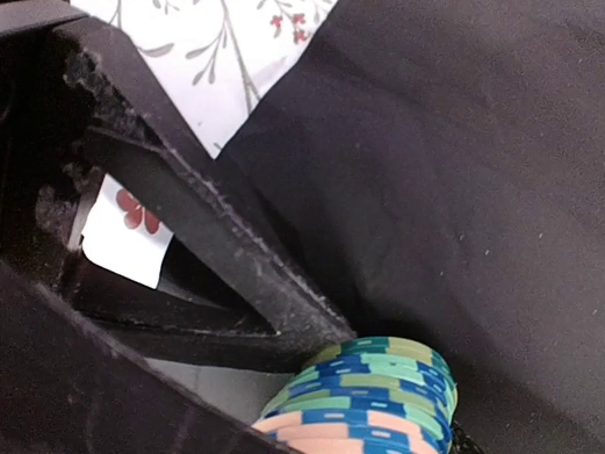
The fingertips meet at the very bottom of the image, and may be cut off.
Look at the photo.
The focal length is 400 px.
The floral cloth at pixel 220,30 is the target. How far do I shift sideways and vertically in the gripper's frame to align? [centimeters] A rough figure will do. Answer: left: 3 cm / up: 10 cm
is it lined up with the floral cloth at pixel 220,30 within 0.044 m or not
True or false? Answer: false
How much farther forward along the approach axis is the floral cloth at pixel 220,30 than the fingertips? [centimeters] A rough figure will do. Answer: ~5 cm
